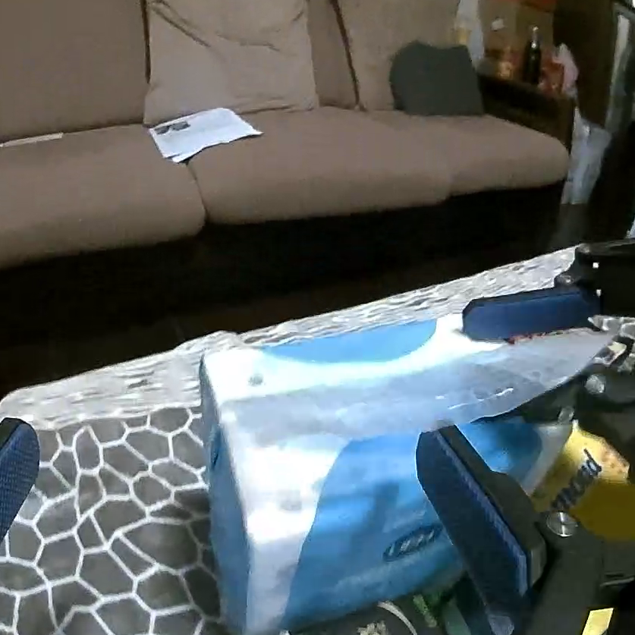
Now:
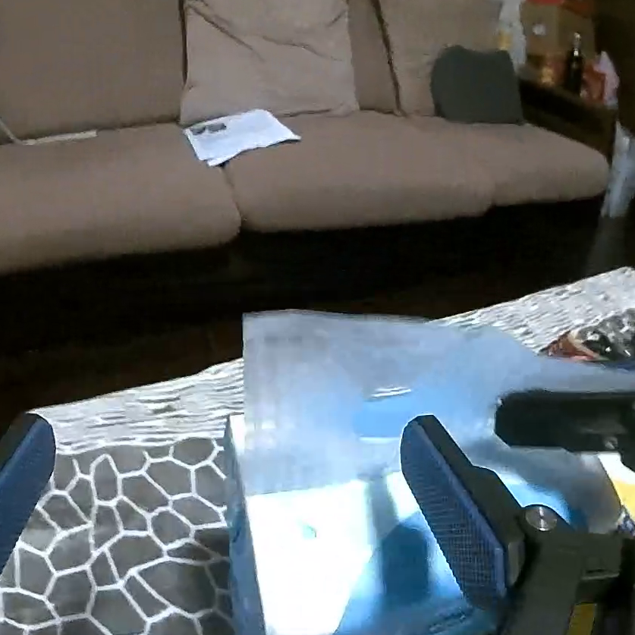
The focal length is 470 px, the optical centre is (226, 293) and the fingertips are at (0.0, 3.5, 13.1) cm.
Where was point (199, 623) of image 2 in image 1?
[184, 579]
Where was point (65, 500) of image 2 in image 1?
[50, 471]
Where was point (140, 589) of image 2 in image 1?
[126, 550]
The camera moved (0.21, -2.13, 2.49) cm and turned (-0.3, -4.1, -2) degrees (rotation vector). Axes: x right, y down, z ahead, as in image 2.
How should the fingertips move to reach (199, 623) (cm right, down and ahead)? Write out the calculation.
Match in image 1: (184, 579)
Lens distortion: too large to triangulate
Estimated depth ~ 22.5 cm
Right of the camera ~ -1.6 cm
Down from the camera ~ 19.3 cm
Offset = (right, down, depth) - fingertips = (-1.6, 19.3, 22.5) - (0.0, 3.5, 13.1) = (-1.6, 15.8, 9.4) cm
Between the fingers? no
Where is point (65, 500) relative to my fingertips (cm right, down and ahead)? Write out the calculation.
Match in image 1: (50, 471)
Lens distortion: too large to triangulate
Estimated depth ~ 29.7 cm
Right of the camera ~ -11.4 cm
Down from the camera ~ 14.7 cm
Offset = (right, down, depth) - fingertips = (-11.4, 14.7, 29.7) - (0.0, 3.5, 13.1) = (-11.4, 11.2, 16.6) cm
Between the fingers? no
